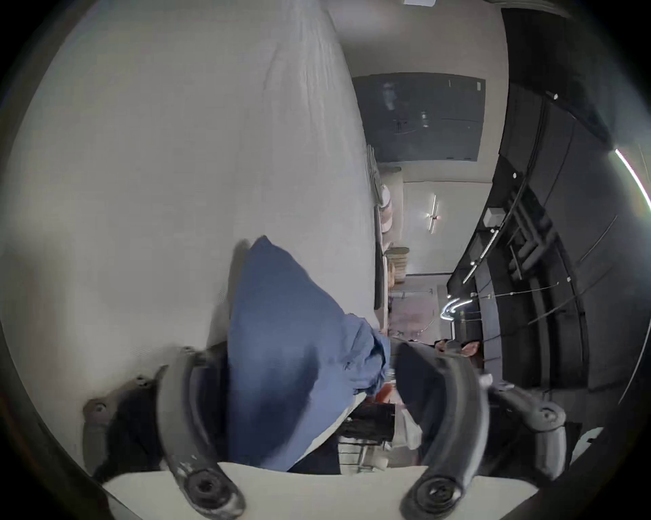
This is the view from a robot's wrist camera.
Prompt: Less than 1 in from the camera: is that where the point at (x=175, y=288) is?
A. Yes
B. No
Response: B

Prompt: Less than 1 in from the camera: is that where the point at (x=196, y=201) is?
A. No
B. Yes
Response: A

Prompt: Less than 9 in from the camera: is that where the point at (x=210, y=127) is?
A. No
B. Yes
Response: B

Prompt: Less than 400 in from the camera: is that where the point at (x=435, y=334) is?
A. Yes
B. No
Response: A

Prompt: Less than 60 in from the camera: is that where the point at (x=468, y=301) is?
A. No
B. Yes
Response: A

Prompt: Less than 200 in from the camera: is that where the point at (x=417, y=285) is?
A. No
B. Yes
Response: A

